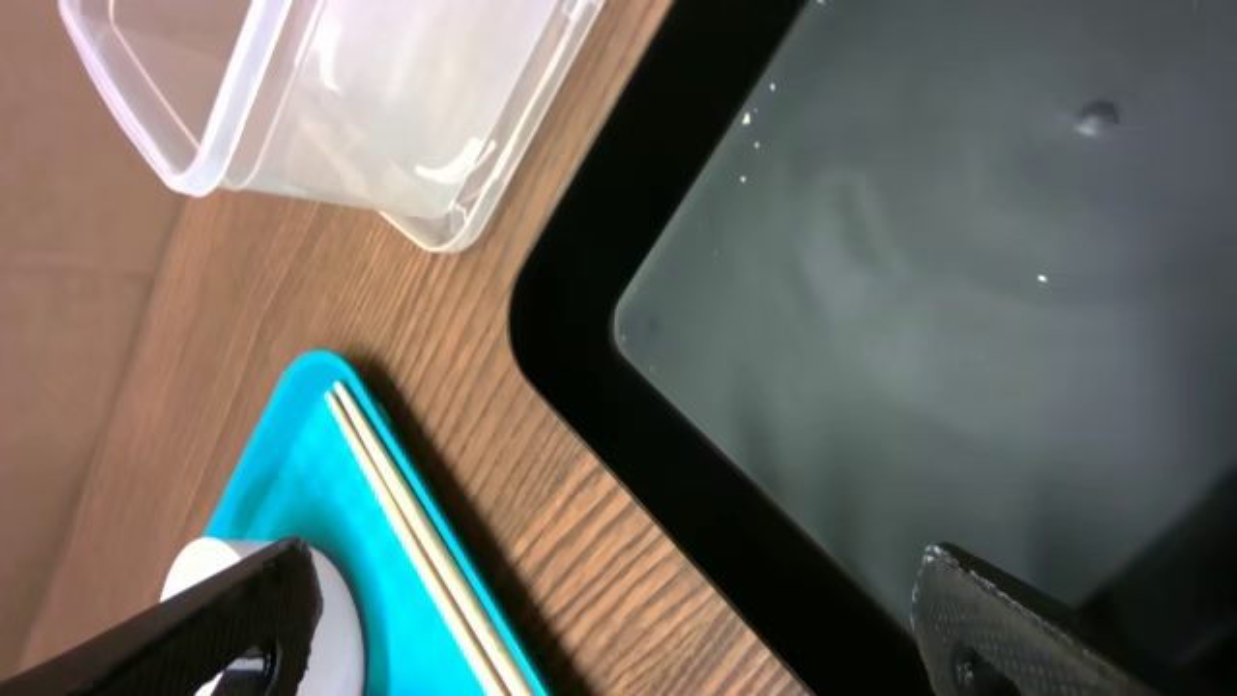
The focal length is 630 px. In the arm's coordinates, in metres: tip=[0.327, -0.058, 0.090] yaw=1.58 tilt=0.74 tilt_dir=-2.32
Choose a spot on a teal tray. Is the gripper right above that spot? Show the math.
Teal tray: pixel (298, 493)
Spot straight below the gripper: (811, 484)
Offset right in the picture ~ -0.271 m
Offset up in the picture ~ -0.032 m
Picture right, in the arm's axes = (cos(yaw), sin(yaw)) = (cos(1.58), sin(1.58)) = (-0.009, 1.000)
Picture up, in the arm's axes = (-sin(yaw), cos(yaw)) = (-1.000, -0.009)
Move = offset right * picture right + offset up * picture up = -0.271 * (-0.009, 1.000) + (-0.032) * (-1.000, -0.009) = (0.034, -0.271) m
New position = tip + move = (0.327, -0.058) + (0.034, -0.271) = (0.361, -0.329) m
Length of the move = sqrt(0.034**2 + (-0.271)**2) = 0.273 m
Lined up (within 0.02 m)? 0.273 >= 0.02, so no
